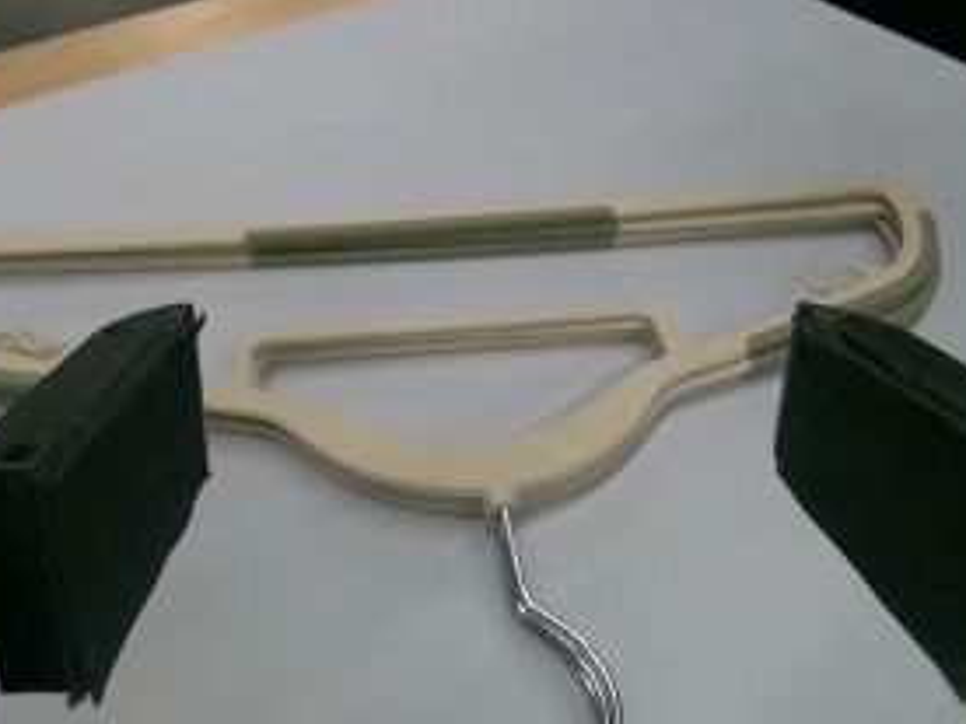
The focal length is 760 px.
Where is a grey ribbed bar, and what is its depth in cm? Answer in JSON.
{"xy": [523, 232], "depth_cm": 31.6}
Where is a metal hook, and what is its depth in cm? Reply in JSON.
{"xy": [533, 613], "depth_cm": 21.2}
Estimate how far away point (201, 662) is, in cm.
20.0
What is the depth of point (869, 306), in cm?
29.3
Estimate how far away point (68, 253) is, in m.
0.30
